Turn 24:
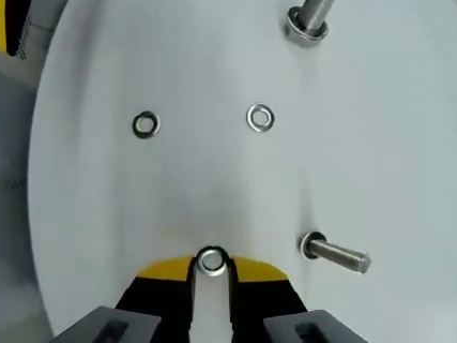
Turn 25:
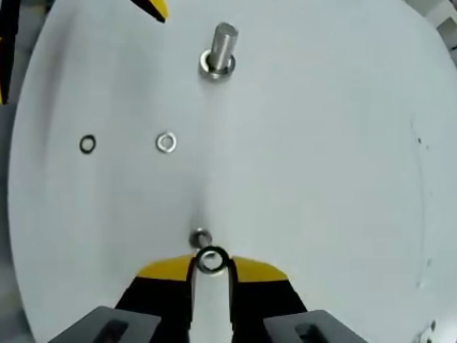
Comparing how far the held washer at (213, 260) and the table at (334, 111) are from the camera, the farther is the table.
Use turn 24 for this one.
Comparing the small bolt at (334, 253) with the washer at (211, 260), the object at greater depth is the washer.
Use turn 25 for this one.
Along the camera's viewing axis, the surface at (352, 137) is 9.9 inches out.
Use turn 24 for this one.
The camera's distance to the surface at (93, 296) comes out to 5.0 inches.
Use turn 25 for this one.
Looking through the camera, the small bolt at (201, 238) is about 7.7 inches away.
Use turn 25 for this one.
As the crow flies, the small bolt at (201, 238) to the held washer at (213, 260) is 2.6 inches.
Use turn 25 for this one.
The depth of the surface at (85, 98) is 7.6 inches.
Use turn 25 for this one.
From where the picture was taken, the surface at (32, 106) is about 7.0 inches away.
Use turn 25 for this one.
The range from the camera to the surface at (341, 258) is 9.0 inches.
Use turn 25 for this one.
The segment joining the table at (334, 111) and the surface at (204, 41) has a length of 6.9 inches.
